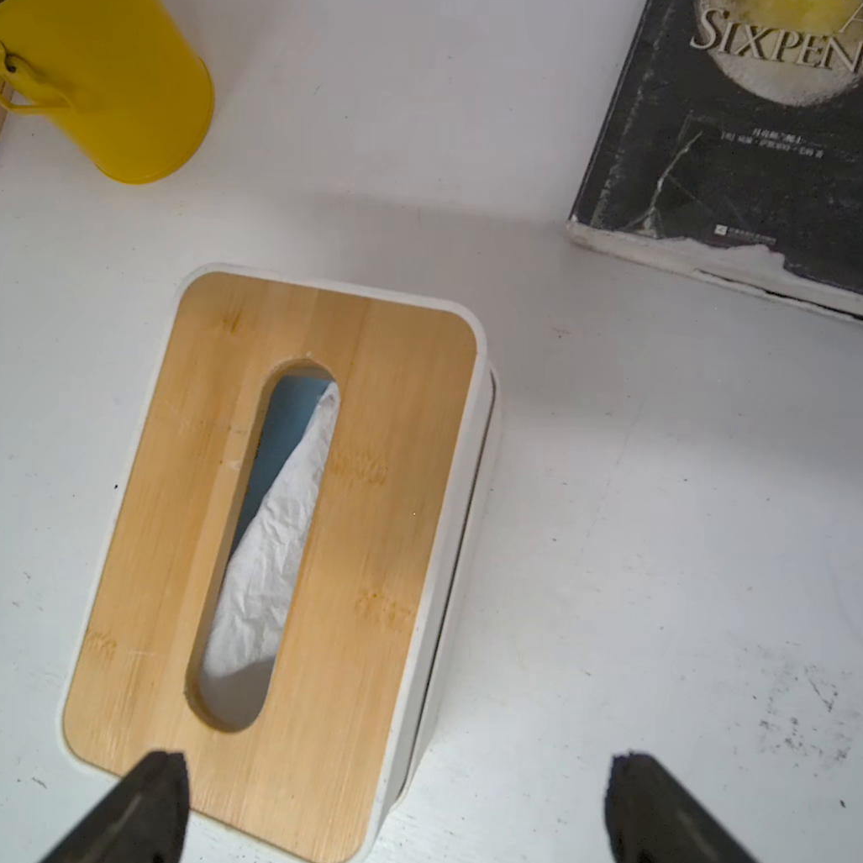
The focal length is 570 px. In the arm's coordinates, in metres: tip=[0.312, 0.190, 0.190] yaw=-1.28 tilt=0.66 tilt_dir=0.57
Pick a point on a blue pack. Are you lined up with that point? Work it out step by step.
Blue pack: at (286, 406)
Spot straight below the gripper: (471, 643)
Error right in the picture ≈ -0.059 m
Error up in the picture ≈ 0.089 m
Picture right, in the arm's axes = (cos(yaw), sin(yaw)) = (cos(-1.28), sin(-1.28)) = (0.287, -0.958)
Picture up, in the arm's axes = (-sin(yaw), cos(yaw)) = (0.958, 0.287)
Move = error right × picture right + error up × picture up = -0.059 × (0.287, -0.958) + 0.089 × (0.958, 0.287) = (0.068, 0.082) m
New position = tip + move = (0.312, 0.190) + (0.068, 0.082) = (0.380, 0.272) m
Distance to move = √(0.068² + 0.082²) = 0.107 m
Lined up (within 0.02 m)? 0.107 ≥ 0.02, so no
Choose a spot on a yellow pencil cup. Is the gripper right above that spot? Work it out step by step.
Yellow pencil cup: at (89, 55)
Spot straight below the gripper: (471, 643)
Error right in the picture ≈ -0.174 m
Error up in the picture ≈ 0.260 m
Picture right, in the arm's axes = (cos(yaw), sin(yaw)) = (cos(-1.28), sin(-1.28)) = (0.287, -0.958)
Picture up, in the arm's axes = (-sin(yaw), cos(yaw)) = (0.958, 0.287)
Move = error right × picture right + error up × picture up = -0.174 × (0.287, -0.958) + 0.260 × (0.958, 0.287) = (0.199, 0.241) m
New position = tip + move = (0.312, 0.190) + (0.199, 0.241) = (0.511, 0.431) m
Distance to move = √(0.199² + 0.241²) = 0.313 m
Lined up (within 0.02 m)? 0.313 ≥ 0.02, so no
